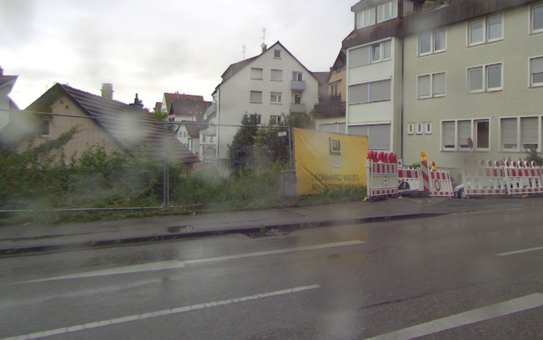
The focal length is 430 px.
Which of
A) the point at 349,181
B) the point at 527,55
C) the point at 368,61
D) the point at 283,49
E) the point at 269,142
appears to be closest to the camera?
the point at 349,181

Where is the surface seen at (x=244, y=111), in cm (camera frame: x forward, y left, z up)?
(5206, 324, 677)

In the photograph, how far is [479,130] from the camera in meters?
29.1

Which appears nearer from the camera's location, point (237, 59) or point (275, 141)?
point (275, 141)

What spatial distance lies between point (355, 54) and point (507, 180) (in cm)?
1967

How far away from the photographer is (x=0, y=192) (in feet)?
30.1

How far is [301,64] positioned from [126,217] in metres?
46.5

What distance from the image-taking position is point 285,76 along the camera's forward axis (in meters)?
53.1

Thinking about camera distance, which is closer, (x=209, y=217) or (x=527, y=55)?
(x=209, y=217)

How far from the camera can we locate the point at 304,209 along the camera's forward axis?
11.9 meters

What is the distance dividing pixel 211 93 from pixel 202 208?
55581 mm

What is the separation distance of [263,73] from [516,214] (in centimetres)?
4050

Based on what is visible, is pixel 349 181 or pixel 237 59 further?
pixel 237 59

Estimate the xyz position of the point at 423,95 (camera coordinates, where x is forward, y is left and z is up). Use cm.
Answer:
(2769, -1008, 474)

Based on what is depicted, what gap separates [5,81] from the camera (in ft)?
94.7

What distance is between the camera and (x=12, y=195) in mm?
9158

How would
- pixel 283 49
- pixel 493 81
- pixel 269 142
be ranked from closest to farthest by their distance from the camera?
pixel 493 81, pixel 269 142, pixel 283 49

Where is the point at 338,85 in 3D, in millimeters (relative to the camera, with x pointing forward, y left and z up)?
(49269, -7820, 9401)

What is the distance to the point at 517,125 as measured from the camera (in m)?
22.5

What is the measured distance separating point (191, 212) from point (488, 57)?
21.1 metres

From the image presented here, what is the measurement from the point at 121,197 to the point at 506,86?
845 inches

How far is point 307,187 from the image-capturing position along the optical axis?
39.5 ft

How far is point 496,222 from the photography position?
1473 centimetres
